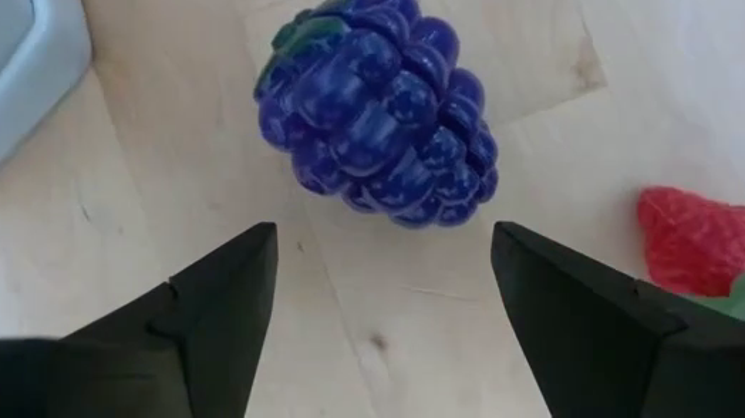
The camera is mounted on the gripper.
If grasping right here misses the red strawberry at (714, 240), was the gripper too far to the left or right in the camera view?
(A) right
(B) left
B
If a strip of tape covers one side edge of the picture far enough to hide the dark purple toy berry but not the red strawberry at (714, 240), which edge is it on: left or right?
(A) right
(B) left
B
